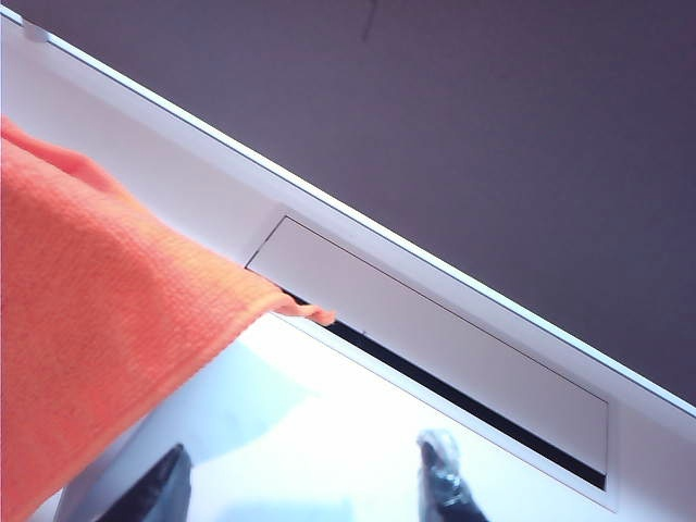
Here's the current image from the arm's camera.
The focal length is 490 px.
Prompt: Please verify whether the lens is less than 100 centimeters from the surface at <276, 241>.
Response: Yes

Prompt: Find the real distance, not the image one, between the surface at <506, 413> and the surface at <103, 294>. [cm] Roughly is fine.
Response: 37 centimeters

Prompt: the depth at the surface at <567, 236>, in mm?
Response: 427 millimeters

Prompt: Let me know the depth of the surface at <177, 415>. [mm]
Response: 343 millimeters

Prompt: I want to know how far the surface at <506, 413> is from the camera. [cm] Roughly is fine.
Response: 44 centimeters

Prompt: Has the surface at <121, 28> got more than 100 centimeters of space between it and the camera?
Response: No

